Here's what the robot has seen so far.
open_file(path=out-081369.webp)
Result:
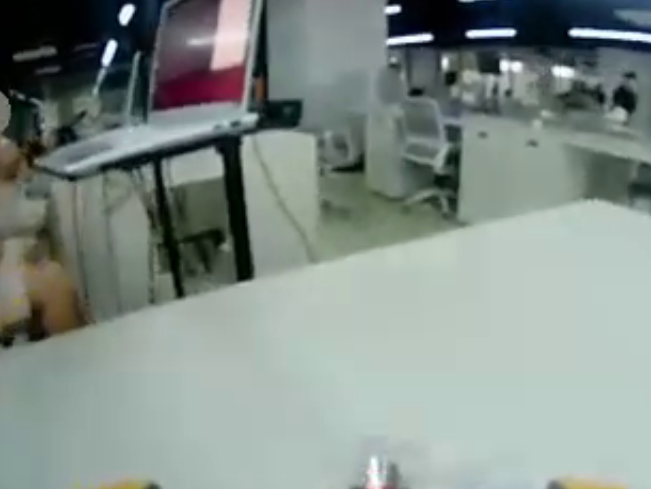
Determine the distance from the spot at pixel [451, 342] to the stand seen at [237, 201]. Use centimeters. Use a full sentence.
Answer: The real-world distance between the spot at pixel [451, 342] and the stand seen at [237, 201] is approximately 50.9cm.
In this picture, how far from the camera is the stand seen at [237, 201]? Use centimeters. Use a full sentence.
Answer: Seen from the camera, the stand seen at [237, 201] lies at a depth of 78.3cm.
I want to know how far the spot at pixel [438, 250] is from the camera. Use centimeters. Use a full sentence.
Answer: The range from the camera to the spot at pixel [438, 250] is 60.2cm.
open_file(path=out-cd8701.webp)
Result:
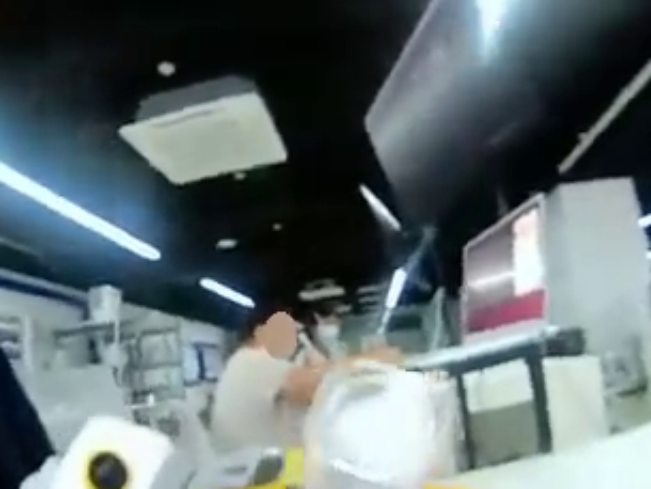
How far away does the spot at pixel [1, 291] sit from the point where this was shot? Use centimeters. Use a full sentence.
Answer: The range from the camera to the spot at pixel [1, 291] is 449.3cm.
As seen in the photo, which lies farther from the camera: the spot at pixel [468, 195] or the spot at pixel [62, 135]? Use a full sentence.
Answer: Of the spot at pixel [468, 195] and the spot at pixel [62, 135], the camera is farther from the spot at pixel [62, 135].
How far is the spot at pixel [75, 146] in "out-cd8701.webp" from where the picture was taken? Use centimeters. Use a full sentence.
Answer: The camera is separated from the spot at pixel [75, 146] in "out-cd8701.webp" by 298.3cm.
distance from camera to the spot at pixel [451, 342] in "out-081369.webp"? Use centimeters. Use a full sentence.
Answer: The spot at pixel [451, 342] in "out-081369.webp" is at a depth of 38.2cm.
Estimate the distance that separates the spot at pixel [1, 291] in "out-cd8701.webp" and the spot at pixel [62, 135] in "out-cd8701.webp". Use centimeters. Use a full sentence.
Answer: A straight line from the spot at pixel [1, 291] in "out-cd8701.webp" to the spot at pixel [62, 135] in "out-cd8701.webp" would be 299.6cm long.
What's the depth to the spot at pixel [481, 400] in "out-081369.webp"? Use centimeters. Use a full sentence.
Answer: The distance from the camera to the spot at pixel [481, 400] in "out-081369.webp" is 30.2cm.
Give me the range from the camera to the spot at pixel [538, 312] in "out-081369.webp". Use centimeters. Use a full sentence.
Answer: Along the camera's viewing axis, the spot at pixel [538, 312] in "out-081369.webp" is 42.0cm out.
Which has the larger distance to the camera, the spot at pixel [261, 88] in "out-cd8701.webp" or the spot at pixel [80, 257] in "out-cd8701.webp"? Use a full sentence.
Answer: Of the spot at pixel [261, 88] in "out-cd8701.webp" and the spot at pixel [80, 257] in "out-cd8701.webp", the one farther from the camera is the spot at pixel [80, 257] in "out-cd8701.webp".
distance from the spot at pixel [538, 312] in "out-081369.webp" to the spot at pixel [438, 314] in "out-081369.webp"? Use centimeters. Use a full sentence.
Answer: Between the spot at pixel [538, 312] in "out-081369.webp" and the spot at pixel [438, 314] in "out-081369.webp", the distance is 10.8cm.
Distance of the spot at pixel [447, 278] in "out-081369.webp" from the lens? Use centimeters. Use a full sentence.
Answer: From the lens, the spot at pixel [447, 278] in "out-081369.webp" is about 51.3cm away.
